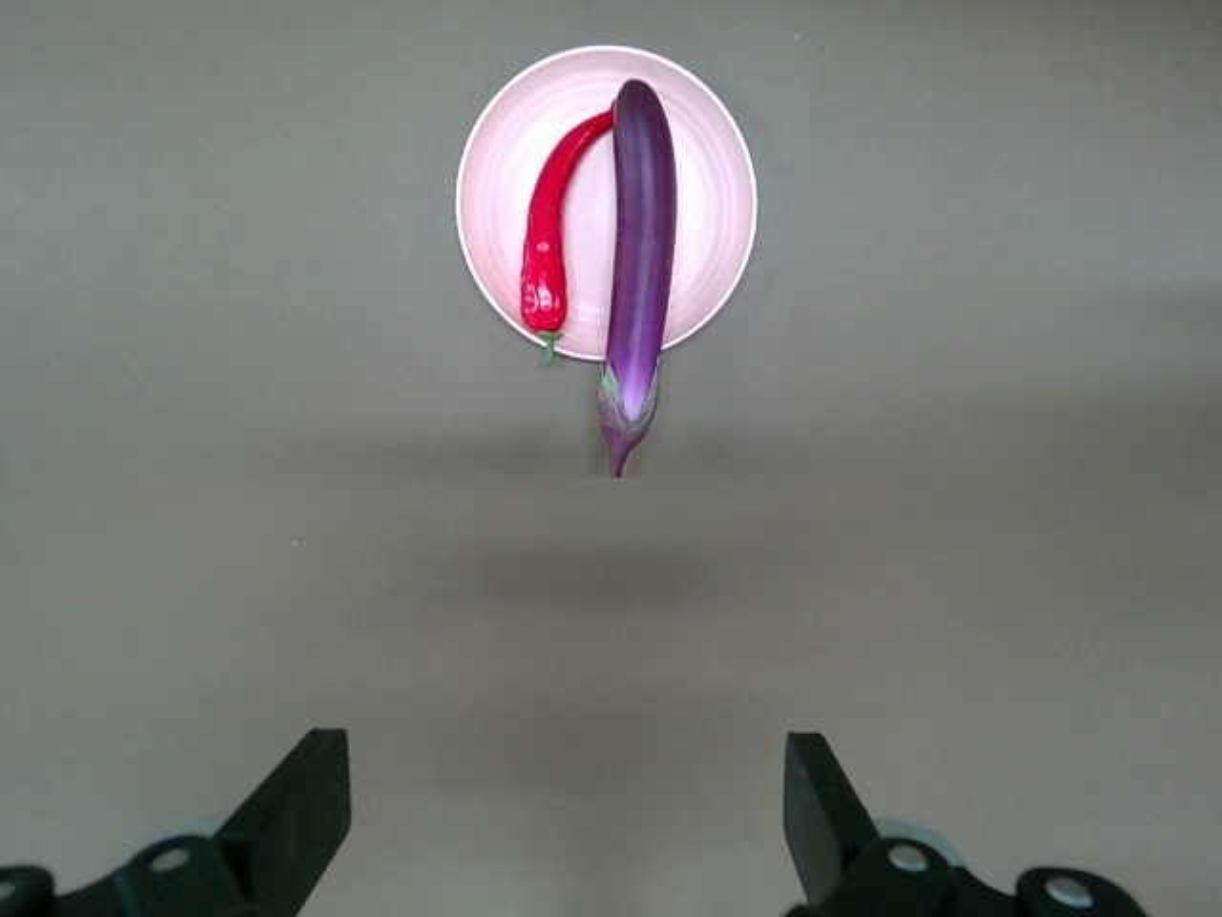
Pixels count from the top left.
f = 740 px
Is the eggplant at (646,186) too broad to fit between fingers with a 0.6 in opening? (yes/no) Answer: Yes
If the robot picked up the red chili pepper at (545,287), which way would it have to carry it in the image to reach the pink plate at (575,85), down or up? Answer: up
